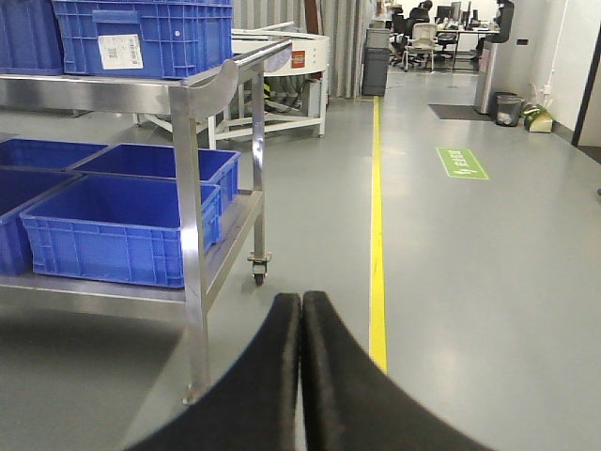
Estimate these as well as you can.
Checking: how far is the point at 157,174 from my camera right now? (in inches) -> Roughly 67.2 inches.
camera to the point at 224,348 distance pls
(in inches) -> 60.3 inches.
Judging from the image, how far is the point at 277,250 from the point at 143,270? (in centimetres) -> 103.8 centimetres or so.
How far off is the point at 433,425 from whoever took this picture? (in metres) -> Approximately 0.065 metres.
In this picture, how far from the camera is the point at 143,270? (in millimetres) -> Somewhere near 1160 millimetres.
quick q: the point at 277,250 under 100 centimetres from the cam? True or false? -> false
